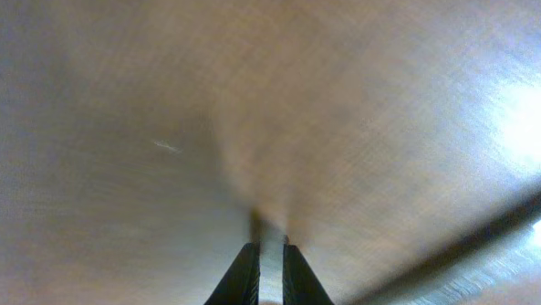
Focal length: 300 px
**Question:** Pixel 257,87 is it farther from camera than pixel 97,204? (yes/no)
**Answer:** no

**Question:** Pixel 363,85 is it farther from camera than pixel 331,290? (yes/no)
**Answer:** no

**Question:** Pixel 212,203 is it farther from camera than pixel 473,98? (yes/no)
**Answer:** yes

